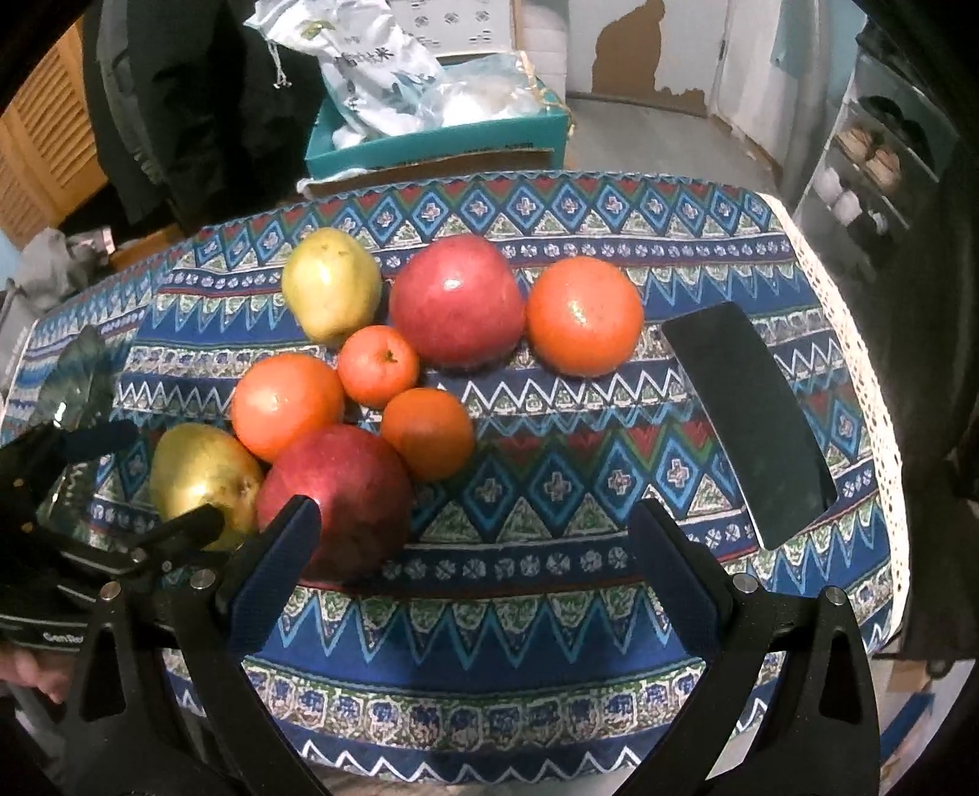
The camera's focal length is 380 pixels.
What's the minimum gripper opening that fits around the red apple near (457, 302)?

6.4 centimetres.

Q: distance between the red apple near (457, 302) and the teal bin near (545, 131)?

38.9 centimetres.

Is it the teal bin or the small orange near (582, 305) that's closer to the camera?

The small orange.

